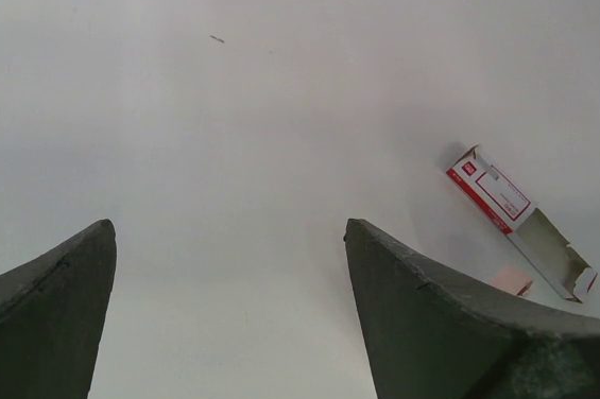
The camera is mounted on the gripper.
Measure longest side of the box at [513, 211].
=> 140mm
